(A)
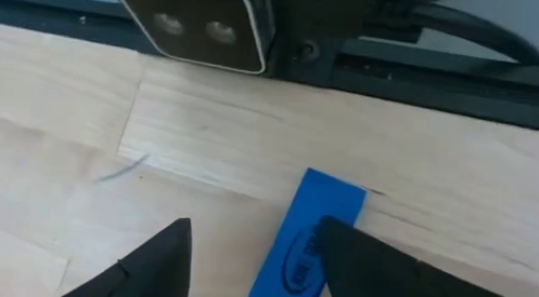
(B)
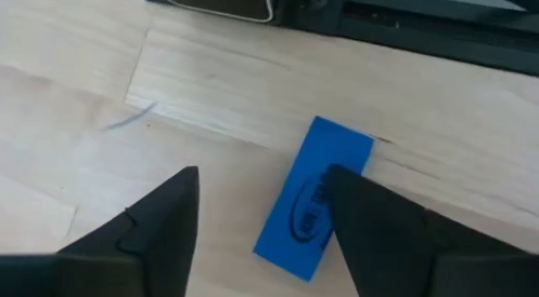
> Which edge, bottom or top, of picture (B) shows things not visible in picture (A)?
bottom
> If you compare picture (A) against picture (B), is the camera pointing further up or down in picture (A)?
up
